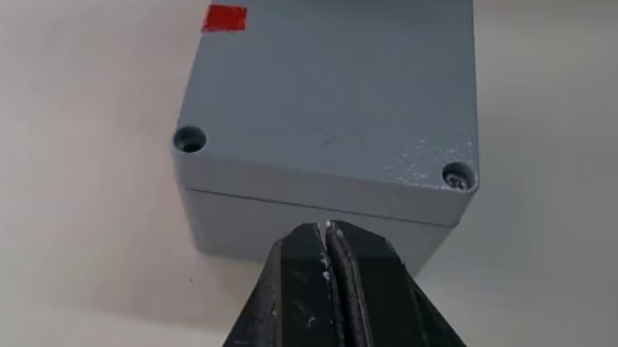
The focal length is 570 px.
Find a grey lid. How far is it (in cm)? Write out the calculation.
Pixel: (335, 103)
Edge pixels: (196, 60), (473, 99)
Apparent size = √((473 − 196)² + (99 − 60)²) = 280 px
Real size ≈ 6.7 cm
Distance = focal length × real size / apparent size = 570 × 6.7 / 280 = 13.6 cm
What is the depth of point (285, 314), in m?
0.07
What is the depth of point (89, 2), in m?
0.22
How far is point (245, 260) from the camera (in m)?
0.17
